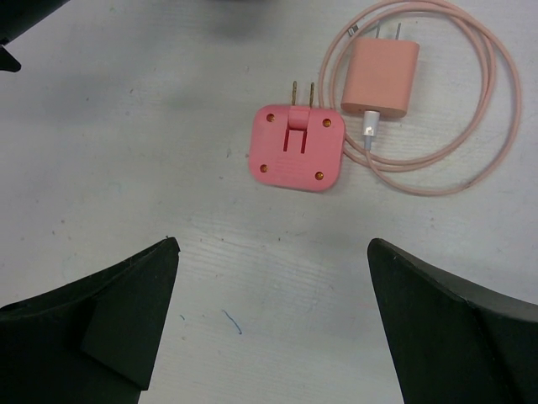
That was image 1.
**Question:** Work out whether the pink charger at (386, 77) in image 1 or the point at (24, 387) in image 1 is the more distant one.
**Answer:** The more distant is the pink charger at (386, 77) in image 1.

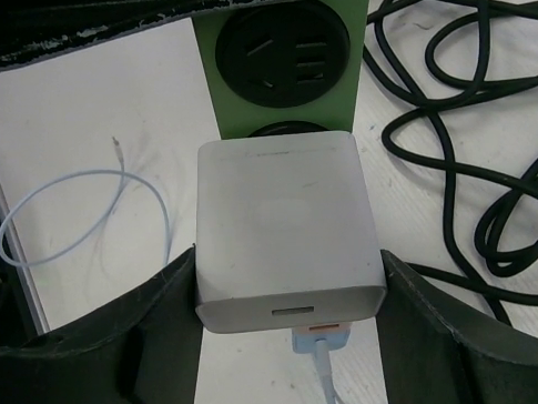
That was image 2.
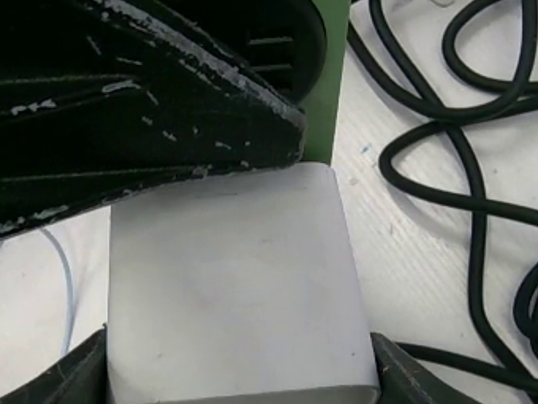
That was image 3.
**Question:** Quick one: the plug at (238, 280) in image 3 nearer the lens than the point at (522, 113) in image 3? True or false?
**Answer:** true

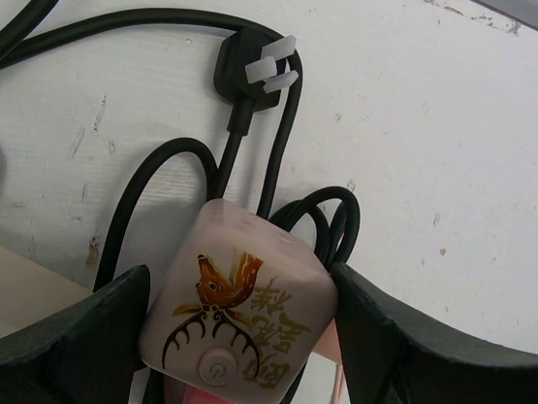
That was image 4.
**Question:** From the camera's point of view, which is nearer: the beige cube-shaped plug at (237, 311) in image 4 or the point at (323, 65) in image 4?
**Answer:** That would be the beige cube-shaped plug at (237, 311) in image 4.

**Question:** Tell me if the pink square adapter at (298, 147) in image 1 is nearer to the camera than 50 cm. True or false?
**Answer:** true

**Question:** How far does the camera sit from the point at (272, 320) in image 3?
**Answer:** The depth is 12.2 cm.

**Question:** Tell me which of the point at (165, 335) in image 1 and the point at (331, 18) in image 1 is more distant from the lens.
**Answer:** The point at (165, 335) in image 1 is deeper.

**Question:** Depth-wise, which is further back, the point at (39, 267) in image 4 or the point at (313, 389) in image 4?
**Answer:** The point at (313, 389) in image 4, I'd say.

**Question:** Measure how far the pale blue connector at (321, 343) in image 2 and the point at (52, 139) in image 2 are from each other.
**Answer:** 40.7 cm or so.

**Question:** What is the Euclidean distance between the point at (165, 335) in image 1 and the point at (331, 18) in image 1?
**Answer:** Around 28.3 cm, point to point.

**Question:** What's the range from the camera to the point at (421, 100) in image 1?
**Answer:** About 22.4 cm from the camera.

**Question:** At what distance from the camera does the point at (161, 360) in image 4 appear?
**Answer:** The point at (161, 360) in image 4 sits about 12.0 cm away.

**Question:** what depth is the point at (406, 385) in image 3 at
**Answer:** 10.4 cm from the camera.

